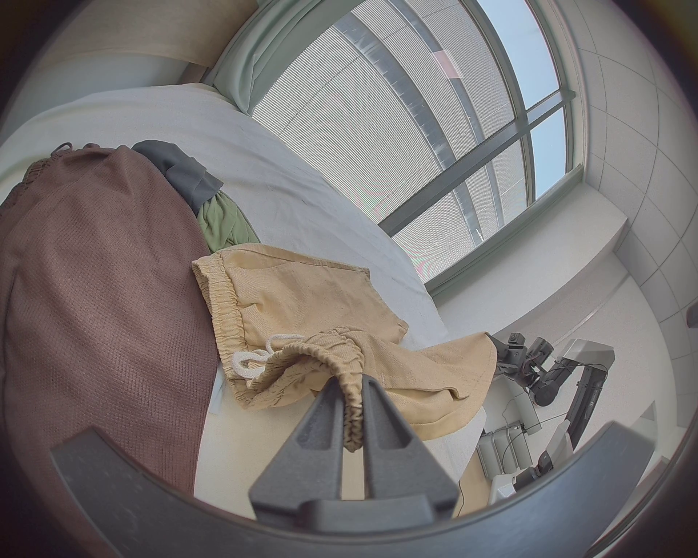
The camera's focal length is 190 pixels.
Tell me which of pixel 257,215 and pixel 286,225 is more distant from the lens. Pixel 286,225
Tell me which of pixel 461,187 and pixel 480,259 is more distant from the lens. Pixel 480,259
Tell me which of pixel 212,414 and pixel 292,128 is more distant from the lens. Pixel 292,128
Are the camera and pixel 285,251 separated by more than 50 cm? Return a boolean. False
